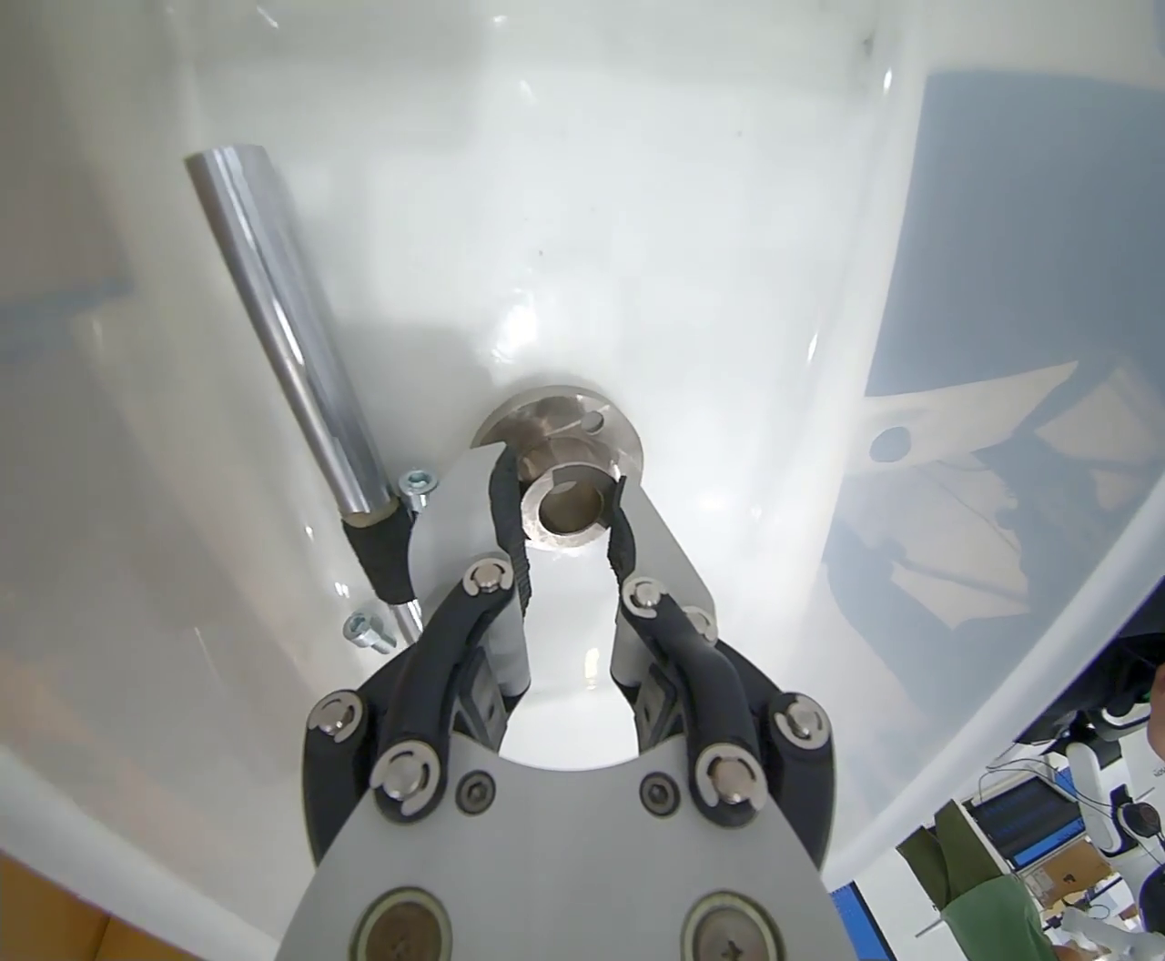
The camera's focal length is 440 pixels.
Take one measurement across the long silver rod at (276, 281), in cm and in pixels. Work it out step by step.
True span: about 9.0 cm
Edge pixels: (222, 146), (369, 514)
Span in pixels = sqrt((369 - 222)^2 + (514 - 146)^2) = 396 px
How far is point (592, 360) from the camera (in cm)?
13.2
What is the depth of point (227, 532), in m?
0.139
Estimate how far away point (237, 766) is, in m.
0.201
